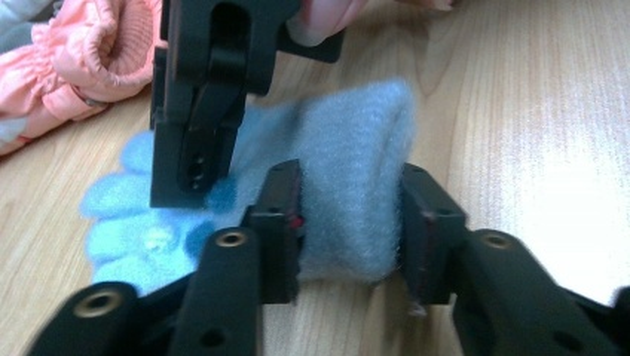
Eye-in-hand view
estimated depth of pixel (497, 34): 13 cm
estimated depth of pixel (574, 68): 12 cm
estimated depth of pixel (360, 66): 15 cm
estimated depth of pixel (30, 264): 16 cm
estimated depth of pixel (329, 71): 15 cm
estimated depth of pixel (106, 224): 13 cm
